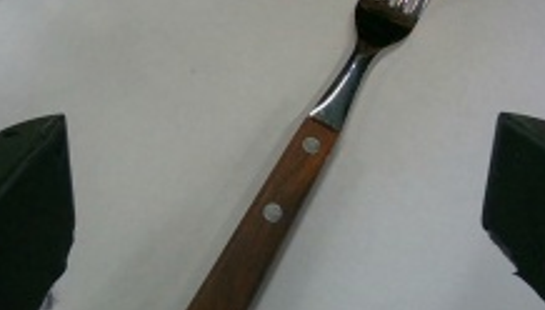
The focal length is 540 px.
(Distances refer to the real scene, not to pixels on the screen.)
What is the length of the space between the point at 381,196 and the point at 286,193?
3.5 centimetres

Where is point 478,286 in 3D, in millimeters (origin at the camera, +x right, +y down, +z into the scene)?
(66, 42, 183)

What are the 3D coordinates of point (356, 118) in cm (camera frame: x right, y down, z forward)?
(3.0, -1.3, 20.0)

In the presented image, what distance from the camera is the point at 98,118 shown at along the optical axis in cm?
18.7

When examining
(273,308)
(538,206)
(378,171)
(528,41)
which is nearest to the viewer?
(538,206)

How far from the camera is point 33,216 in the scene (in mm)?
81

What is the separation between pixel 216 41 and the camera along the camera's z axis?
204mm

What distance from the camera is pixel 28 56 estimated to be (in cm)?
19.2

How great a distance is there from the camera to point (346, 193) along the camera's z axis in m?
0.188

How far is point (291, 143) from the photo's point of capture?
0.606 ft

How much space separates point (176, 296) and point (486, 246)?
0.103 meters

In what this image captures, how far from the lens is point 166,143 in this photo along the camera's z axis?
0.187 m

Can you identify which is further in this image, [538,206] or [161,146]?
[161,146]

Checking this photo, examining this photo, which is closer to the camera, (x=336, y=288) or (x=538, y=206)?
(x=538, y=206)

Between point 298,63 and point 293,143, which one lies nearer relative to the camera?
point 293,143

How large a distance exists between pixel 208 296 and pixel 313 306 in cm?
3.3

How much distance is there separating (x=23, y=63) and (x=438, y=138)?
0.503 ft

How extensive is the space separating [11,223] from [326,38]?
158 mm

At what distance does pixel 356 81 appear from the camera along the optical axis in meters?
0.202

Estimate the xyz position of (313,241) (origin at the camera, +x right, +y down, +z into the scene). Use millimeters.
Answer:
(13, 28, 181)

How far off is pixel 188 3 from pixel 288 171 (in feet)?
0.265

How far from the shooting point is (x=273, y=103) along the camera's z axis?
198 millimetres

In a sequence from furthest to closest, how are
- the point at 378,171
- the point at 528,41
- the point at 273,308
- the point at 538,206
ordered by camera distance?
the point at 528,41, the point at 378,171, the point at 273,308, the point at 538,206
